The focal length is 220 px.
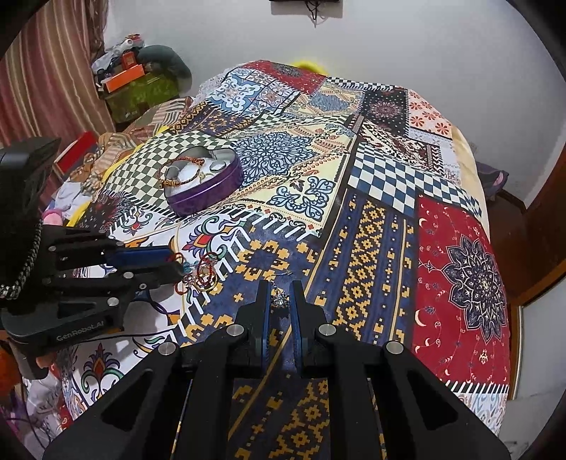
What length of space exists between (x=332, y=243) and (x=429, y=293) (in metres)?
0.099

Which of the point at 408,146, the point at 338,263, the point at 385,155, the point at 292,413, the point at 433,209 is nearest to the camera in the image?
the point at 292,413

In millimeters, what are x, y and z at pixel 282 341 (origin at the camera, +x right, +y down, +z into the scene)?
(4, 65, 121)

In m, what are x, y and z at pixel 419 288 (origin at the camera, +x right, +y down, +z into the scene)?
(0.121, 0.046, 0.152)

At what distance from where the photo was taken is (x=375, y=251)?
179 mm

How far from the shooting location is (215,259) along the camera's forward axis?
0.169 m

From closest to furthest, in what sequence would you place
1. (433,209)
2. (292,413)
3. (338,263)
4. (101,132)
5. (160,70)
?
(292,413) < (338,263) < (433,209) < (160,70) < (101,132)

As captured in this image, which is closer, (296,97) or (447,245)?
(447,245)

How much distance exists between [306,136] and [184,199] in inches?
7.75

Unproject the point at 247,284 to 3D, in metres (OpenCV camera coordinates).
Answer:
(-0.020, 0.036, 0.151)

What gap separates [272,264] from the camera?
162mm

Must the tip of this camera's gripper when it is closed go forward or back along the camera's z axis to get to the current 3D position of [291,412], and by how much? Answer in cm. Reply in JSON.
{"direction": "back", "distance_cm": 4.0}

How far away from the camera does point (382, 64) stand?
86.4 centimetres

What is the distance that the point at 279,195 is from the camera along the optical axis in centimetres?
20.6

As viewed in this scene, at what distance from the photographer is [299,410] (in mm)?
91

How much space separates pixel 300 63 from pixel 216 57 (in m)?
0.603

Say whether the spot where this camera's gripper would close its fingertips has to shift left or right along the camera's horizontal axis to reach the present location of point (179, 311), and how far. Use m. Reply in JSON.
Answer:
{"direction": "left", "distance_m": 0.070}

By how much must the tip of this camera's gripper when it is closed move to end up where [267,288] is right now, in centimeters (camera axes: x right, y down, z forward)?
(-0.5, -0.8, -1.7)

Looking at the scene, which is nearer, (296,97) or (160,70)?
(296,97)

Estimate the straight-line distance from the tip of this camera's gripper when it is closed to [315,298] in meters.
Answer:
0.028

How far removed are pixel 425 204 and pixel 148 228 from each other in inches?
13.22

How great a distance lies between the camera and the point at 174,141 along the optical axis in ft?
1.124

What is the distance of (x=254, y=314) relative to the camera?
0.092m

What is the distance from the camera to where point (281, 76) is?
54.1cm

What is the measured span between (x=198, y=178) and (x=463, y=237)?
0.321 metres

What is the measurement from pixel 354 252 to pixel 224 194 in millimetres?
158
